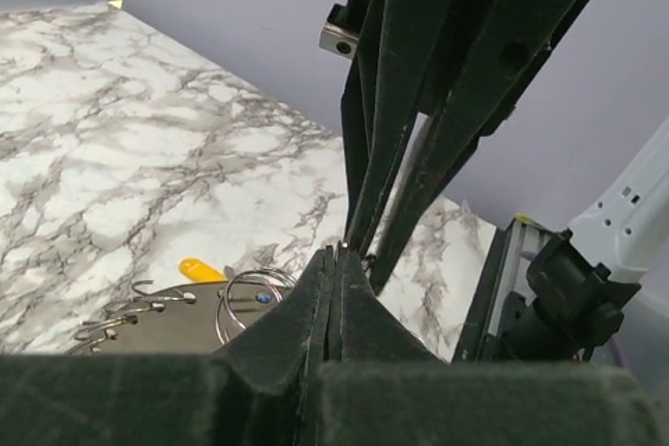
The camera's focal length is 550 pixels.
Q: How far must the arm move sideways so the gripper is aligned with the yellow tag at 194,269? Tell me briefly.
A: 139 mm to the left, roughly.
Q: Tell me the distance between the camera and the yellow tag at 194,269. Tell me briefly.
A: Depth: 479 mm.
